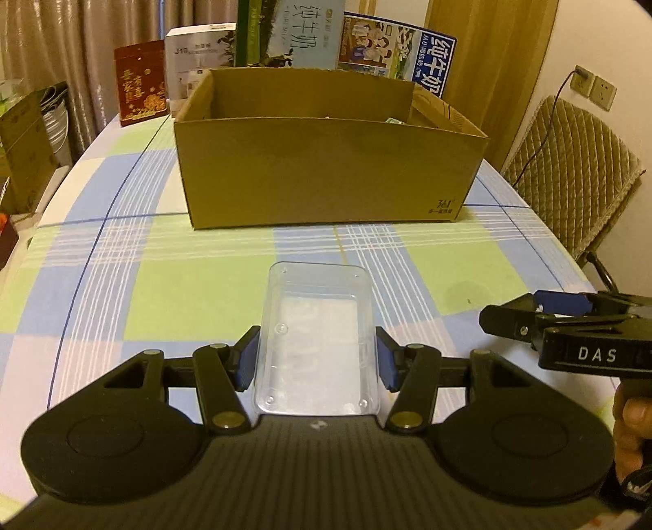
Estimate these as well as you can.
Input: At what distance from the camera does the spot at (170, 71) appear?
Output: About 45.4 cm from the camera.
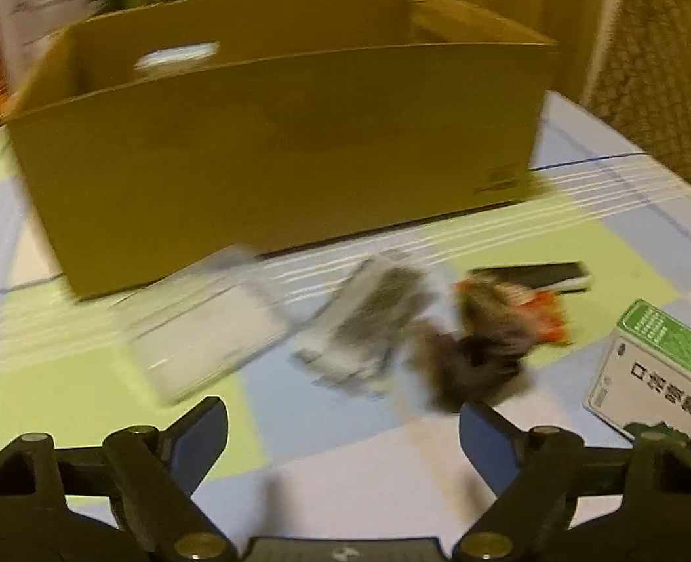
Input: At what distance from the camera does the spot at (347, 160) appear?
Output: About 28.3 cm from the camera.
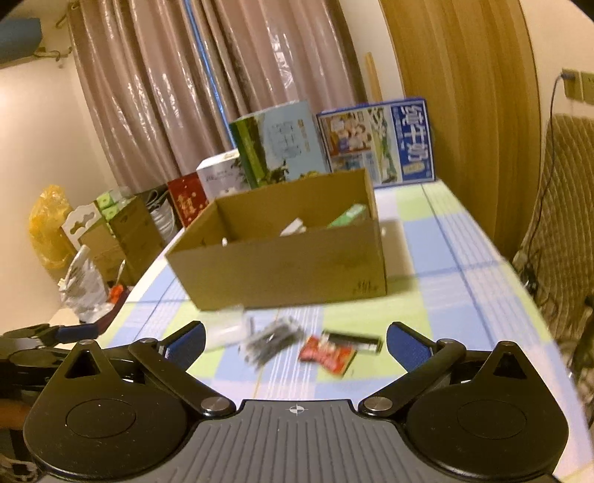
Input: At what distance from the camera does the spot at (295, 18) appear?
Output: About 112.0 cm from the camera.
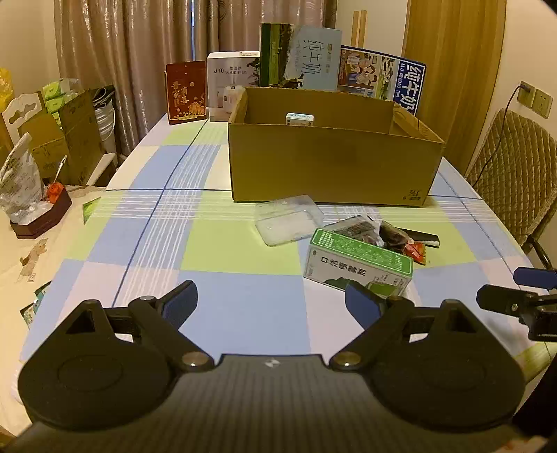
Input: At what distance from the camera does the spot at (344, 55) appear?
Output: About 58.8 cm from the camera.
